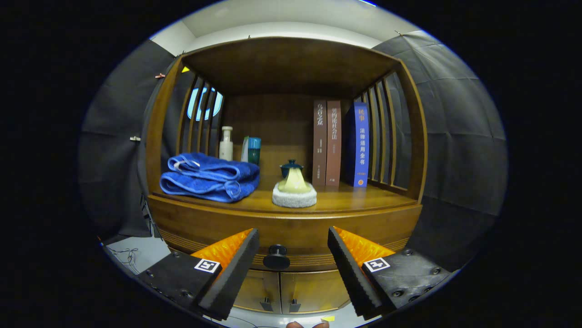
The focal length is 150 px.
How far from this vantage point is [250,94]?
510mm

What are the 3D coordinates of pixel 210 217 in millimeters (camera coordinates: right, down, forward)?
(-129, 84, 193)

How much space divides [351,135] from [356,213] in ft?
0.93

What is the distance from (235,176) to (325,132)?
0.854 feet

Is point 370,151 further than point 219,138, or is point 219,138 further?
point 219,138

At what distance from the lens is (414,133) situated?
0.711ft

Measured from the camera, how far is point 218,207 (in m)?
0.20

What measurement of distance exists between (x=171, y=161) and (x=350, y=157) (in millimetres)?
456

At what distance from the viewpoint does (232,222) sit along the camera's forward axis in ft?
0.64

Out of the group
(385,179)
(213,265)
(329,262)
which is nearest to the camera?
(213,265)

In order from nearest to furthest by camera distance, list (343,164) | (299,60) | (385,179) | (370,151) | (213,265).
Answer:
1. (213,265)
2. (299,60)
3. (385,179)
4. (370,151)
5. (343,164)

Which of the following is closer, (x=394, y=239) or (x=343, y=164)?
(x=394, y=239)

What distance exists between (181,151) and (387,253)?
0.43 m

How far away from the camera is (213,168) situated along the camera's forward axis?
24.9 centimetres

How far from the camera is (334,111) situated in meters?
0.37

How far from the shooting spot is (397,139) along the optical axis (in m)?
0.75

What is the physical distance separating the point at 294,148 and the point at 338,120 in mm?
214

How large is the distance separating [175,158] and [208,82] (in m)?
0.32

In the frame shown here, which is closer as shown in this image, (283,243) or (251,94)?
(283,243)

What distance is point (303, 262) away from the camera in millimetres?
192

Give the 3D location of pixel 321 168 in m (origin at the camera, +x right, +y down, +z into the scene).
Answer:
(0.070, -0.005, 0.388)

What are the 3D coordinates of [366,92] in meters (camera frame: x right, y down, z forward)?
(0.248, -0.307, 0.408)

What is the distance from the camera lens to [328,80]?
1.279 feet
